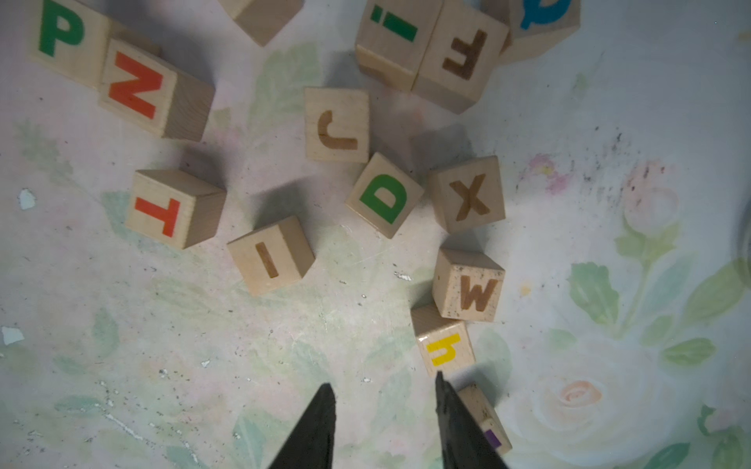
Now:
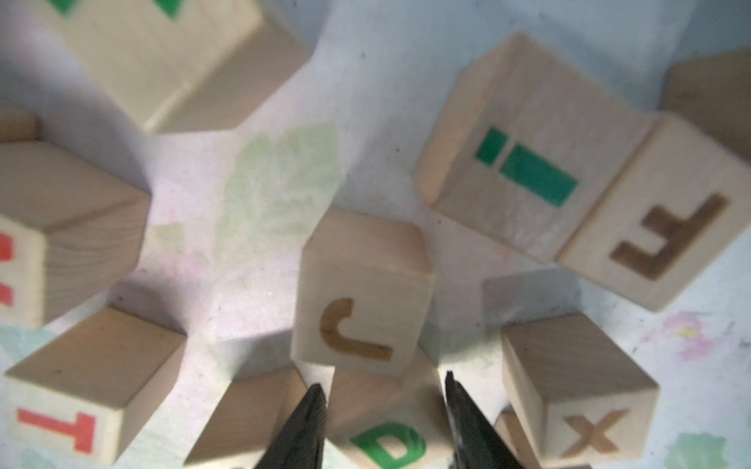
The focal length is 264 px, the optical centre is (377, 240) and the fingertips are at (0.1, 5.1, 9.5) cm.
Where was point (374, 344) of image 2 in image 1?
[347, 139]
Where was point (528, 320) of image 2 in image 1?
[442, 165]
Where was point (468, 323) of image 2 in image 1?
[405, 169]
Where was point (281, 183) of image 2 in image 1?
[287, 78]
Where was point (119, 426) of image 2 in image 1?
[192, 213]
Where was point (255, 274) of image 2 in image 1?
[271, 141]
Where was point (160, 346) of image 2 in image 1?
[213, 186]
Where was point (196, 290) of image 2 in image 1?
[235, 156]
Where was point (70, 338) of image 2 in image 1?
[163, 171]
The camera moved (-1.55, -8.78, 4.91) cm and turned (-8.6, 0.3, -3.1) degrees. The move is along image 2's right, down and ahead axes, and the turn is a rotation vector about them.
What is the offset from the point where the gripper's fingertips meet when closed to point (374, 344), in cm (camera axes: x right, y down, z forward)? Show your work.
Same point in image 1: (347, 139)
Lens distortion: small
Without the rotation = (347, 139) rotated by (8.6, -0.3, 3.1) degrees = (350, 89)
Parallax in y = 89 - 344 = -255 px
Pixels from centre = 89 - 240 = -151 px
Depth = (focal length * move down - pixels from centre * move ahead) / parallax = (264 * (-8.78) - (-151) * 4.91) / (-255) = (-2317.92 - (-741.41)) / (-255) = -1576.51 / (-255) = 6.2 cm
Right of the camera = (x - centre x) * depth / focal length = (374 - 377) * 6.2 / 264 = -0.1 cm
Down from the camera = (y - centre y) * depth / focal length = (344 - 240) * 6.2 / 264 = 2.4 cm
Offset = (right, down, depth) - fingertips = (-0.1, 2.4, 6.2) - (0.1, 5.1, 9.5) = (-0.2, -2.7, -3.3) cm
Is that point where the fingertips would close? no
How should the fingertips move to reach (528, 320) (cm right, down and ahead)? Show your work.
Same point in image 1: (442, 165)
Lens distortion: small
Without the rotation = (442, 165) rotated by (8.6, -0.3, 3.1) degrees = (449, 124)
Parallax in y = 124 - 320 = -196 px
Pixels from centre = 124 - 240 = -116 px
Depth = (focal length * move down - pixels from centre * move ahead) / parallax = (264 * (-8.78) - (-116) * 4.91) / (-196) = (-2317.92 - (-569.56)) / (-196) = -1748.36 / (-196) = 8.9 cm
Right of the camera ~ 5.1 cm
Down from the camera ~ 2.5 cm
Offset = (right, down, depth) - fingertips = (5.1, 2.5, 8.9) - (0.1, 5.1, 9.5) = (5.0, -2.6, -0.6) cm
Is that point where the fingertips would close? no
